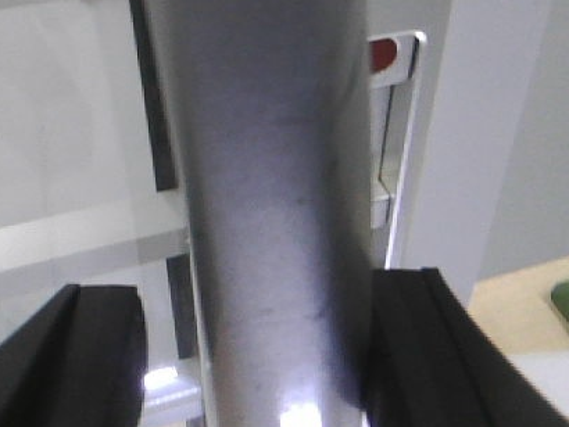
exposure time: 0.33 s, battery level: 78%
Please give distance of the spot @ (272,262) from the spot at (311,366). No need to be exact.

approx. 2 centimeters

distance camera the spot at (221,258)
No need to be exact.

approx. 9 centimeters

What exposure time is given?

0.33 s

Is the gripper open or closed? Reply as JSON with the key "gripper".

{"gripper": "open"}

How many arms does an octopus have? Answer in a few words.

Eight arms

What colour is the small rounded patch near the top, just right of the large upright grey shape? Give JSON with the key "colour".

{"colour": "red"}

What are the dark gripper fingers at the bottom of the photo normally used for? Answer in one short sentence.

They are used for grasping and holding objects.

